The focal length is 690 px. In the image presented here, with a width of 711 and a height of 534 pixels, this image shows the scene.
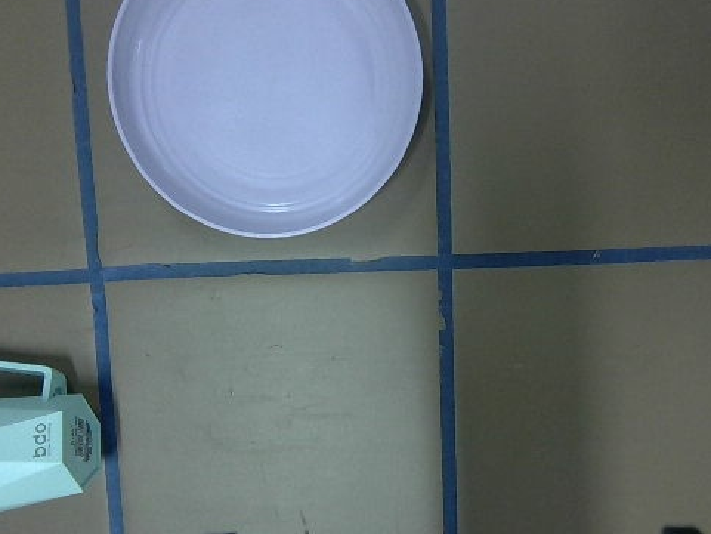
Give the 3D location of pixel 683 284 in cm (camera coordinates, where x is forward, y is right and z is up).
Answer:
(45.1, 22.1, -1.2)

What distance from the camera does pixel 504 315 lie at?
1.517ft

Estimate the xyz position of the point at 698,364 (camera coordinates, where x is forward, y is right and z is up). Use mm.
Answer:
(454, 234, -66)

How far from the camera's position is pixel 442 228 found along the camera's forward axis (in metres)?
0.461

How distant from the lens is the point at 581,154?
45.0 centimetres

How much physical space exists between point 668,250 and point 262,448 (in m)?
0.311

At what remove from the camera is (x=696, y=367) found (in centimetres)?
45.4

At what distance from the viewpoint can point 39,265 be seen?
1.597 feet

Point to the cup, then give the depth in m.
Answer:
[5, 456], 0.429 m

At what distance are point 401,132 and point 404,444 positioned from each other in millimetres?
213

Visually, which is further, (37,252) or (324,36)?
(37,252)

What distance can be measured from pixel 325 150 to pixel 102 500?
0.297 metres

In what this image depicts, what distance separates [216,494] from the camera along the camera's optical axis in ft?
1.605

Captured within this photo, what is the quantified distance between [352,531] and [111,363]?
0.208 m

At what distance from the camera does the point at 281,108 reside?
0.460 m

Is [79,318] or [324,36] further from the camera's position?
[79,318]

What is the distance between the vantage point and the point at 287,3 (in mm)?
454
